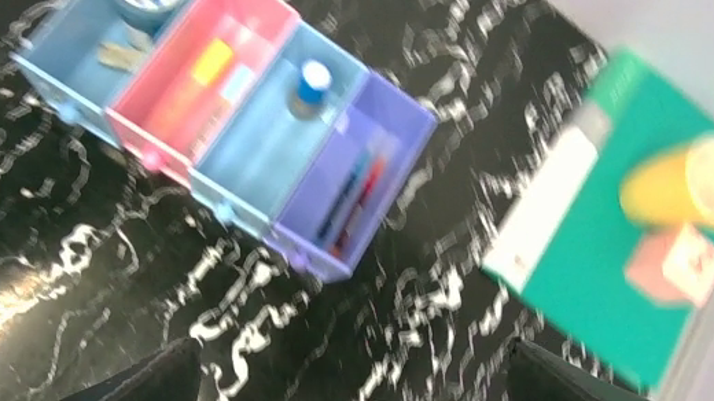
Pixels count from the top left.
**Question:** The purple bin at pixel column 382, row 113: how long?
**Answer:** 18.2 centimetres

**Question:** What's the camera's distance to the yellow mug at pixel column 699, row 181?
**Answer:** 54.8 centimetres

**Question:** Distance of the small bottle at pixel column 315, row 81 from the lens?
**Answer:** 46.0 centimetres

